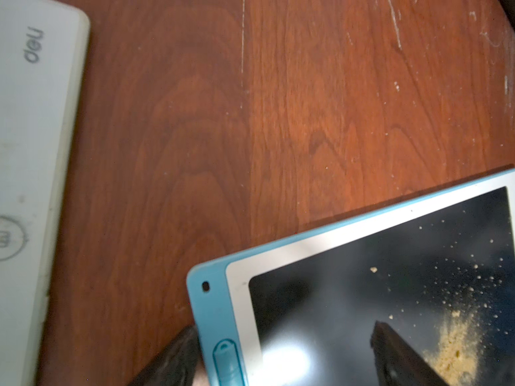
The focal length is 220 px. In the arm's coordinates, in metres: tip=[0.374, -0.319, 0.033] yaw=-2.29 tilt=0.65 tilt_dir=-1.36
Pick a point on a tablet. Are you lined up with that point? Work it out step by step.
Tablet: pixel (426, 266)
Where the gripper would land, going straight down: (275, 318)
Offset right in the image ≈ 0.108 m
Offset up in the image ≈ 0.013 m
Image right, in the arm's axes = (cos(yaw), sin(yaw)) = (cos(-2.29), sin(-2.29)) = (-0.659, -0.752)
Image up, in the arm's axes = (-sin(yaw), cos(yaw)) = (0.752, -0.659)
Move = offset right * image right + offset up * image up = 0.108 * (-0.659, -0.752) + 0.013 * (0.752, -0.659) = (-0.061, -0.090) m
Goal = tip + move = (0.374, -0.319) + (-0.061, -0.090) = (0.313, -0.409) m
Length of the move = sqrt((-0.061)^2 + (-0.090)^2) = 0.109 m
Lined up (within 0.02 m)? 0.109 >= 0.02, so no
